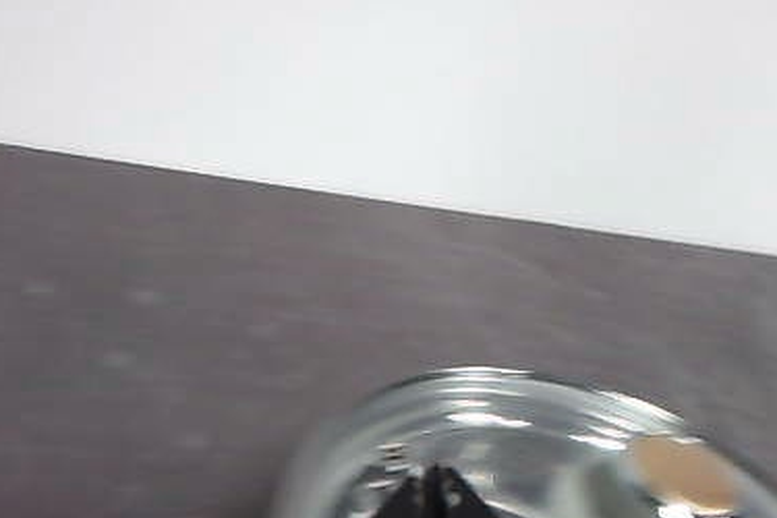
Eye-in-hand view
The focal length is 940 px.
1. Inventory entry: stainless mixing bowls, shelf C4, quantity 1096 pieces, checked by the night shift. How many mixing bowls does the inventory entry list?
1096 pieces
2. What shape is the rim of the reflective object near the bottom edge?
The visible part of its rim is curved, as if it were round.
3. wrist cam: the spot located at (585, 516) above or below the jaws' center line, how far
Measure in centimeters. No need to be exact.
down by 10 centimetres
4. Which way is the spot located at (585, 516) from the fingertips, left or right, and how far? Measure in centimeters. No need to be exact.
right by 5 centimetres
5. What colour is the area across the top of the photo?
It is white, or a very pale grey.
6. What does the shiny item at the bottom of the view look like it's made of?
It looks like shiny metal, though it could be clear glass or plastic.
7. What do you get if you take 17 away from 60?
43
